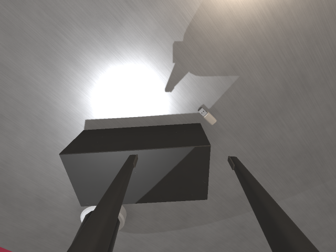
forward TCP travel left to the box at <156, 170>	4.4 cm
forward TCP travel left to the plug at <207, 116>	10.2 cm
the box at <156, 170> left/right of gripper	left
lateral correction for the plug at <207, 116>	right
